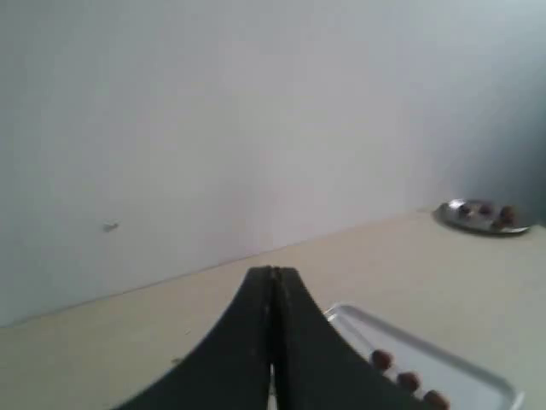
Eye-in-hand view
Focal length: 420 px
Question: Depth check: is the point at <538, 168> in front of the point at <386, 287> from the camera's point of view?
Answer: no

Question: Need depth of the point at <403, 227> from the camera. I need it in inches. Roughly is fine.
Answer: 36 inches

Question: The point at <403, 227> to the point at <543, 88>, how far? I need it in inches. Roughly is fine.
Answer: 20 inches

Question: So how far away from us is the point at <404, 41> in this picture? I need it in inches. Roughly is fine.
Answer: 32 inches

